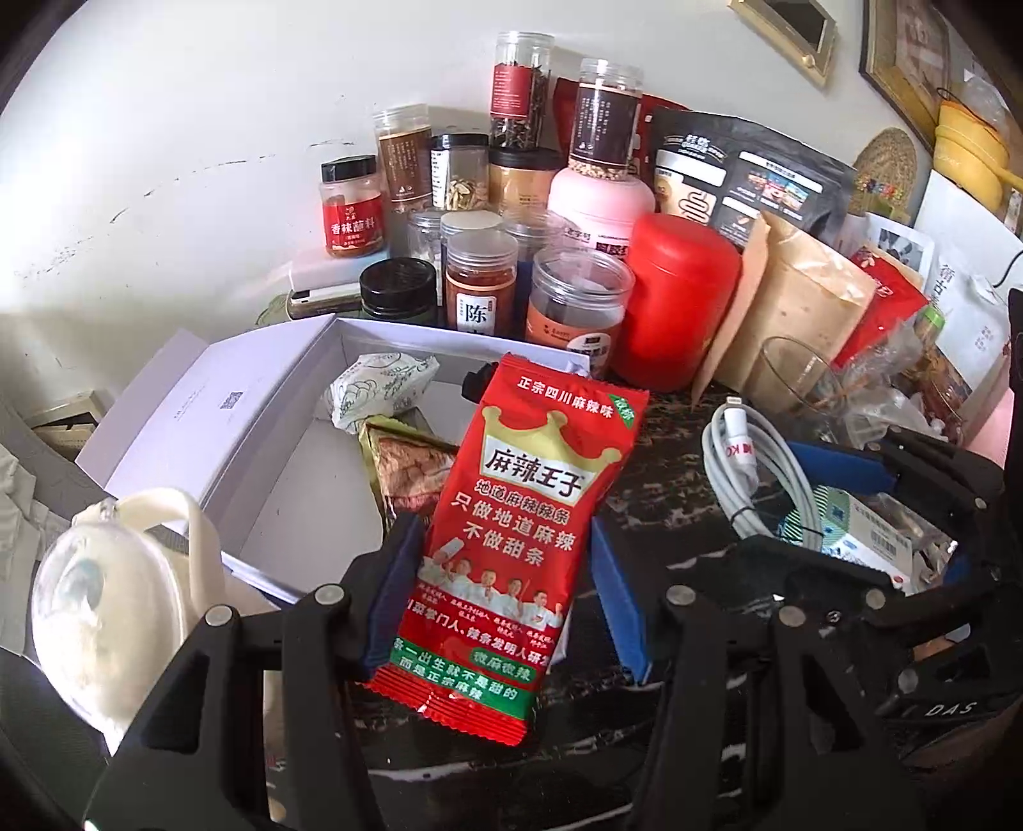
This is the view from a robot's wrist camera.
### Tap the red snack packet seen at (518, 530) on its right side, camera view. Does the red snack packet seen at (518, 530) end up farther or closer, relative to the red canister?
Farther

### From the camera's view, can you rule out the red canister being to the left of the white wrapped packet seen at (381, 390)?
Yes

